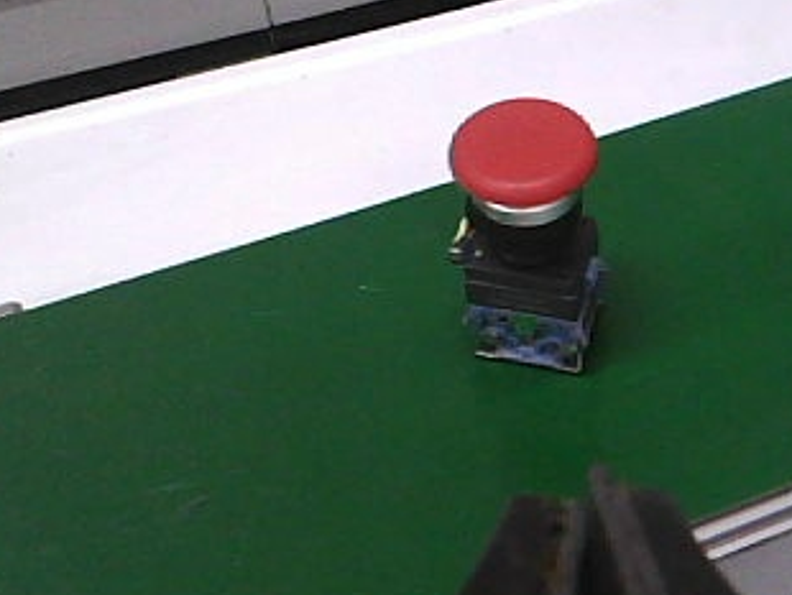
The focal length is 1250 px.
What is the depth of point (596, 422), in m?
0.347
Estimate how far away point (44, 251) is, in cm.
49.2
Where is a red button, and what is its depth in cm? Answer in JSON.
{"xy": [522, 154], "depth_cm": 30.4}
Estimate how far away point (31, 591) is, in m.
0.320
